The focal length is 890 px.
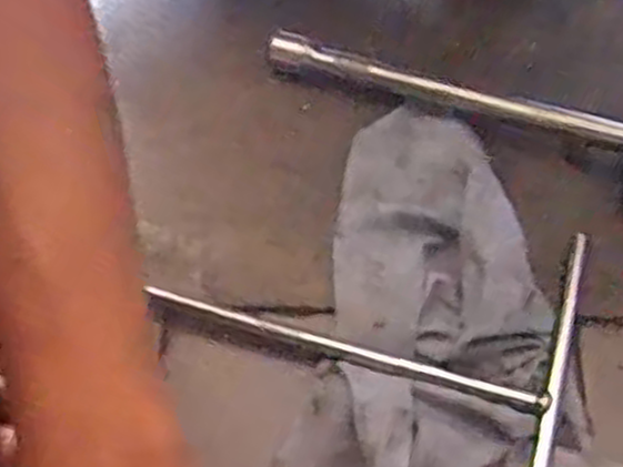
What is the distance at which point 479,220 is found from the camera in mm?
446

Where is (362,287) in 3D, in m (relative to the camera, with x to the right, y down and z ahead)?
(0.026, 0.027, 0.444)

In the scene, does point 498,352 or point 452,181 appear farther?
point 452,181

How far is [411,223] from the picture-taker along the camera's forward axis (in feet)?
1.50

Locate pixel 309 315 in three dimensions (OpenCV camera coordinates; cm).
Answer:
(-0.1, 4.1, 44.4)

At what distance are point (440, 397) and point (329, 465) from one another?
5.9 centimetres

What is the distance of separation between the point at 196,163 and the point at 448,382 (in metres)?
0.19

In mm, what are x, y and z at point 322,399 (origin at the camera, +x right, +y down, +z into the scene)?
(5, 76, 404)

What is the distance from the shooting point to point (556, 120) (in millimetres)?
469

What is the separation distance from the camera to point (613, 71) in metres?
0.56

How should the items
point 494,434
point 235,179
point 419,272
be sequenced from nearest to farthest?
1. point 494,434
2. point 419,272
3. point 235,179

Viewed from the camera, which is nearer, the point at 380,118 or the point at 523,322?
the point at 523,322

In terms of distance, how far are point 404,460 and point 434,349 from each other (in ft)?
0.20

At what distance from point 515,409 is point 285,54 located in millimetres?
250

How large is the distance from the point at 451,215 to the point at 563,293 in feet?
0.23

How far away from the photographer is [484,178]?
457 mm

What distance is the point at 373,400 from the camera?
39.8cm

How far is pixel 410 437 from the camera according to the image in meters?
0.39

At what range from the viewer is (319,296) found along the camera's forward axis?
453mm

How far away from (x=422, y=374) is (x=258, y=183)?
149 mm

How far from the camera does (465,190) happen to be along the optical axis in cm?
45.7

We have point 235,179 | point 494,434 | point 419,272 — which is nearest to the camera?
point 494,434

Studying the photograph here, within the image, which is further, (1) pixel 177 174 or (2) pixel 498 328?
(1) pixel 177 174
